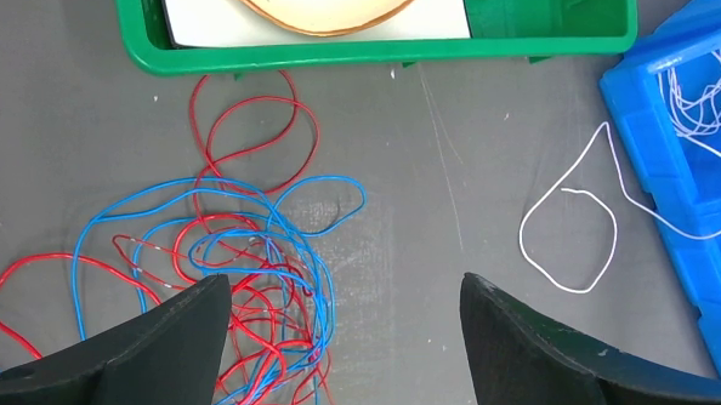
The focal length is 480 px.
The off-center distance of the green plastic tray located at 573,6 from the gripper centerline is 0.195 meters right.
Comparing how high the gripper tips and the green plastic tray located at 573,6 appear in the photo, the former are lower.
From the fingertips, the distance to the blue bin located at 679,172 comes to 0.401 meters.
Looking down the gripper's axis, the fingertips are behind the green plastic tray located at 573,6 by 0.318 meters.
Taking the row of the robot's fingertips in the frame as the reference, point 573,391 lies below it.
